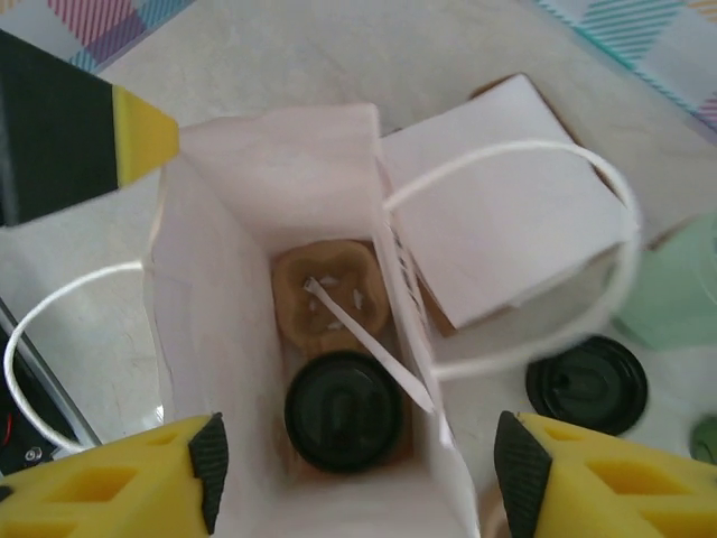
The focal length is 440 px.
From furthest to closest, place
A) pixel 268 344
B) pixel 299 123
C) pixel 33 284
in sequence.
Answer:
pixel 33 284 → pixel 268 344 → pixel 299 123

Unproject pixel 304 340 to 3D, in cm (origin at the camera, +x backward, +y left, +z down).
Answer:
(-41.9, 4.7, 6.6)

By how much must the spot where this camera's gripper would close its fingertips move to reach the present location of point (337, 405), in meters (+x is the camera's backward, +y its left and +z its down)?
(-0.227, 0.013, 0.063)

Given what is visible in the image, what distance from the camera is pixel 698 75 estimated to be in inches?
19.14

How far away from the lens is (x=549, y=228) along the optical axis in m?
0.412

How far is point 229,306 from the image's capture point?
0.308 metres

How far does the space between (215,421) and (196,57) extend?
0.587 meters

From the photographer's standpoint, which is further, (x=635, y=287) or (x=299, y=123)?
(x=635, y=287)

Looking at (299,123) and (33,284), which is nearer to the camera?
(299,123)

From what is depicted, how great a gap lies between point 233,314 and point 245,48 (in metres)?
0.403

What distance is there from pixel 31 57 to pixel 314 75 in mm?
451

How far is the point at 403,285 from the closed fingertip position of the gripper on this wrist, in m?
0.125

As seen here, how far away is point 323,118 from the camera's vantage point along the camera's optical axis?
0.766ft

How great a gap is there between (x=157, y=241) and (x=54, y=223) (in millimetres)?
388

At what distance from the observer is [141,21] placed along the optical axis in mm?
619

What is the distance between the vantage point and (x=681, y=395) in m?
0.425

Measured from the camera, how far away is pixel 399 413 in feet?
1.059

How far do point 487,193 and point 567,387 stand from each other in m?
0.193

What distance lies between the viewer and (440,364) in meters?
0.445

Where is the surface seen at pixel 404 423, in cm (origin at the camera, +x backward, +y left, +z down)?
(-33.4, -3.9, 11.6)

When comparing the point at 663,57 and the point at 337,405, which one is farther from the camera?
the point at 663,57

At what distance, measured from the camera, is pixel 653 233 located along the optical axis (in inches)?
18.41

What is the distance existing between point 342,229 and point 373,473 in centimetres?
20.6

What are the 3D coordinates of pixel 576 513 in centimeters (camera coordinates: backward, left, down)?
(-6.1, -3.1, 3.4)

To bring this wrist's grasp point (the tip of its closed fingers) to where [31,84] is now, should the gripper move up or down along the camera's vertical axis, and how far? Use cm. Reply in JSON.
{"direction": "up", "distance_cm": 9.2}

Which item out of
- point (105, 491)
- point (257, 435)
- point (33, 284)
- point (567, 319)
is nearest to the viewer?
point (105, 491)

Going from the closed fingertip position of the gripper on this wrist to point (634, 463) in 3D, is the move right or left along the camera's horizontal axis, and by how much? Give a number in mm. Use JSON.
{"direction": "right", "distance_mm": 43}
